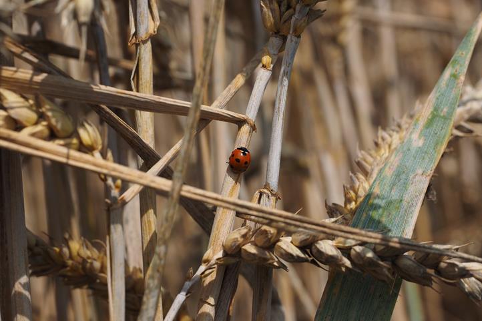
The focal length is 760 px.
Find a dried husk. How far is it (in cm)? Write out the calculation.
Pixel: (372, 263)
Endpoints: (351, 249), (394, 279)
Span in the image = sqrt((394 - 351)^2 + (279 - 249)^2) = 52 px
Physical span: about 1.3 cm
Depth = focal length * physical span / span in the image = 760 * 1.3 / 52 = 19.0 cm
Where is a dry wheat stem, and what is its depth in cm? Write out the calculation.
Pixel: (201, 126)
Endpoints: (121, 205), (262, 50)
Span in the image = sqrt((262 - 121)^2 + (205 - 50)^2) = 210 px
Physical span: about 6.1 cm
Depth = focal length * physical span / span in the image = 760 * 6.1 / 210 = 22.1 cm
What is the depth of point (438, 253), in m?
0.19
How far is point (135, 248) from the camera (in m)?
0.25
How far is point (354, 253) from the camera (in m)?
0.19
